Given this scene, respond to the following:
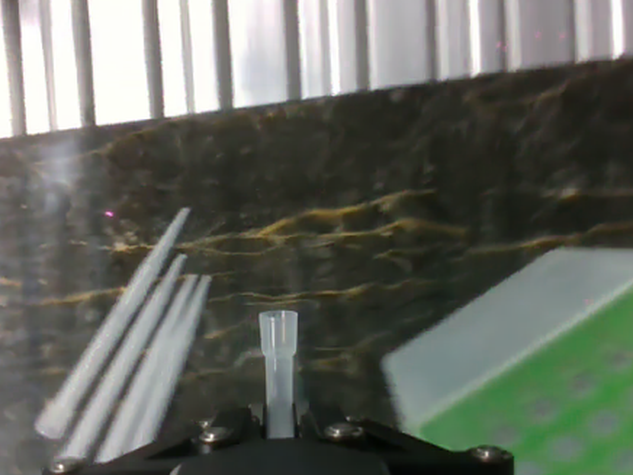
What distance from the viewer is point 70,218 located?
0.376 m

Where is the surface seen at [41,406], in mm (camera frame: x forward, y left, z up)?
(381, 161, -99)

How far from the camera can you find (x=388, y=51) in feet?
1.231

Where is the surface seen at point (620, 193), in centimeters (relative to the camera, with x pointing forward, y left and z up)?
(38.1, -17.2, 2.5)

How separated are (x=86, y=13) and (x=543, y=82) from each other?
26.3 cm

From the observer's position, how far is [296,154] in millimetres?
377

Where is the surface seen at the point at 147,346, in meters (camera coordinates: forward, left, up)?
(0.380, 0.099, -0.064)

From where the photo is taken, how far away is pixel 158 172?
376 mm

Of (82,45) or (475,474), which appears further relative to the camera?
(82,45)

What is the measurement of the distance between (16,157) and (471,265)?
0.885ft

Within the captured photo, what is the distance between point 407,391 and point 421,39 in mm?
196

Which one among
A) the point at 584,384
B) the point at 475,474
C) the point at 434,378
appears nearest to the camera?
the point at 475,474

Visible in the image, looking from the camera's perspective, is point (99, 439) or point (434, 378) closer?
point (434, 378)

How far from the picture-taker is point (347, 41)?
0.375 m

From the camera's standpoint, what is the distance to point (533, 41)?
37.6cm

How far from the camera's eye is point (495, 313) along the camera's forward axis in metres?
0.336

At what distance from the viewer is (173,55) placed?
37.3 centimetres

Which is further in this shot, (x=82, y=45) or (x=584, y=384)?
(x=82, y=45)

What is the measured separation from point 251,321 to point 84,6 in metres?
0.205

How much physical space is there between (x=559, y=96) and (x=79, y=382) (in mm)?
321

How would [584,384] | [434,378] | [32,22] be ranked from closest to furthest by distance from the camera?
[584,384]
[434,378]
[32,22]

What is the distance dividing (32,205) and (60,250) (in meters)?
0.030

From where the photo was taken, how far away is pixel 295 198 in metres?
0.378
